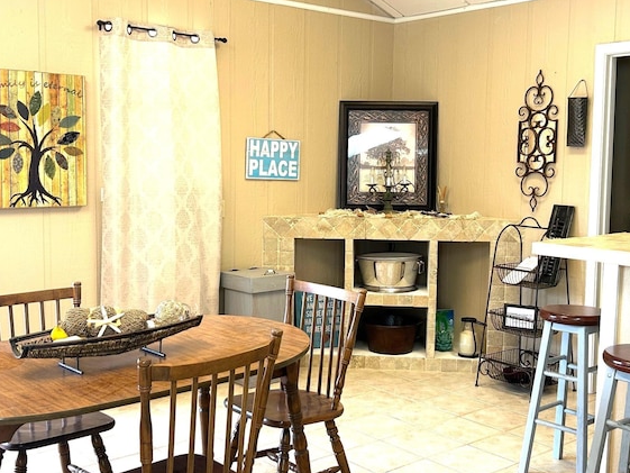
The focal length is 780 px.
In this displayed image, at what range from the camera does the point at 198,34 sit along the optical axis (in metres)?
4.76

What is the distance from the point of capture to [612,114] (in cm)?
459

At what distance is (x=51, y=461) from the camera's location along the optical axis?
142 inches

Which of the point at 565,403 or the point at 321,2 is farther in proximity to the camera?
the point at 321,2

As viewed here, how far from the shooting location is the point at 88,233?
4.48m

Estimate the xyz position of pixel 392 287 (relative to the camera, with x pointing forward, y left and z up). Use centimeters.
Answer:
(522, -52, -34)

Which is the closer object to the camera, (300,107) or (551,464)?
(551,464)

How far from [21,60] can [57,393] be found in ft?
8.35

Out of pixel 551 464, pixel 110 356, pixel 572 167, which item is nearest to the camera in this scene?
pixel 110 356

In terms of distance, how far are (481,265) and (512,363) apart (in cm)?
74

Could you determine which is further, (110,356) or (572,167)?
(572,167)

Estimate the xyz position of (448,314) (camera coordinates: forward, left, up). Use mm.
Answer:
(5381, -918, -532)

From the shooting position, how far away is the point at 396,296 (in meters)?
5.16

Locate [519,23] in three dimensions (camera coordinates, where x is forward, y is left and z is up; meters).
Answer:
(5.01, -1.31, 1.37)

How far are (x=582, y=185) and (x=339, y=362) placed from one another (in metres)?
2.48

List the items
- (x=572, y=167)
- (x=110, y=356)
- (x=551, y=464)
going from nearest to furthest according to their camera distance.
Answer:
(x=110, y=356) → (x=551, y=464) → (x=572, y=167)

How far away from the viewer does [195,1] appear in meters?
4.80

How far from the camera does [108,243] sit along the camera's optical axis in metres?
4.49

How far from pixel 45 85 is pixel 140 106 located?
56 centimetres

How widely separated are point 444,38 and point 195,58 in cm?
181

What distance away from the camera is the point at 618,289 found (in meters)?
2.98

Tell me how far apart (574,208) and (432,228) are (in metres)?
0.89

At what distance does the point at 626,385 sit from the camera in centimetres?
306
